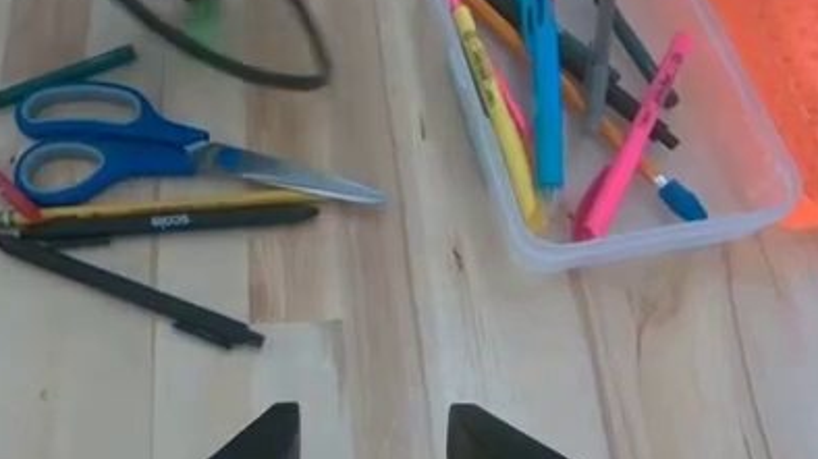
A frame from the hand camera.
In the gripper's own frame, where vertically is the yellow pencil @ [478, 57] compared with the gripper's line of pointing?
up by 5.9 centimetres
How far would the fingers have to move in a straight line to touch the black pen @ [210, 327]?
20.9 centimetres
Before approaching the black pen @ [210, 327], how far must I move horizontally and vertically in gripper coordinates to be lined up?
left by 5.7 centimetres, down by 5.8 centimetres
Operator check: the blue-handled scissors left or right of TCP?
left
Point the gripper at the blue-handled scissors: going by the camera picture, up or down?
up
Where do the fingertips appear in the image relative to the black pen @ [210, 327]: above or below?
below
